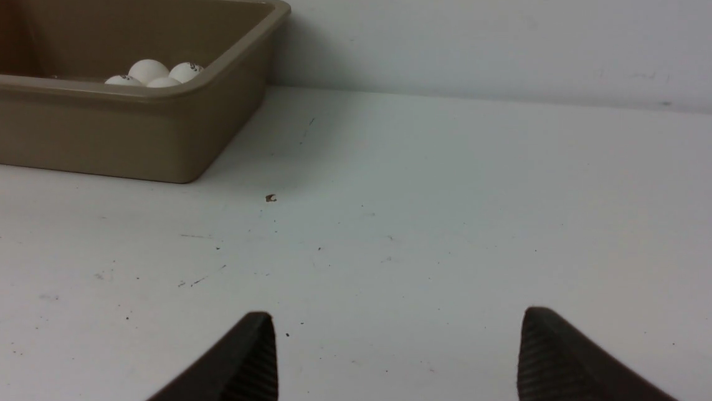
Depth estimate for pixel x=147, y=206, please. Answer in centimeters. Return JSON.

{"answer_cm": 42.7}

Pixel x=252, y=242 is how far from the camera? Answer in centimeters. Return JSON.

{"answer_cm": 38.9}

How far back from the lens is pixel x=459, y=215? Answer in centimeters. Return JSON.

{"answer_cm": 41.0}

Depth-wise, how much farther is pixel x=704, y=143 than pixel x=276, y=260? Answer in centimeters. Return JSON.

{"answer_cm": 12.0}

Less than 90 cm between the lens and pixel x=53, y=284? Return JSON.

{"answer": true}

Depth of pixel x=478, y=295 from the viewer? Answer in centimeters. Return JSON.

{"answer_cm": 34.1}

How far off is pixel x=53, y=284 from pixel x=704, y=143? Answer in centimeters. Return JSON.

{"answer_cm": 52.4}

